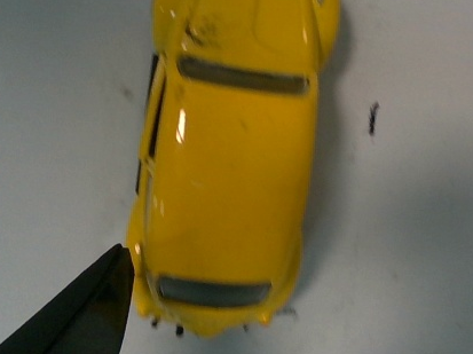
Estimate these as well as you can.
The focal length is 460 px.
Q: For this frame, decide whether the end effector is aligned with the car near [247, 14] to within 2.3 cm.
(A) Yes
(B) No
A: (B)
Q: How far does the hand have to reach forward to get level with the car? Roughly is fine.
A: 3 cm
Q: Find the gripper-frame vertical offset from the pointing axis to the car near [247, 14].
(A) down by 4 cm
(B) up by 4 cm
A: (B)
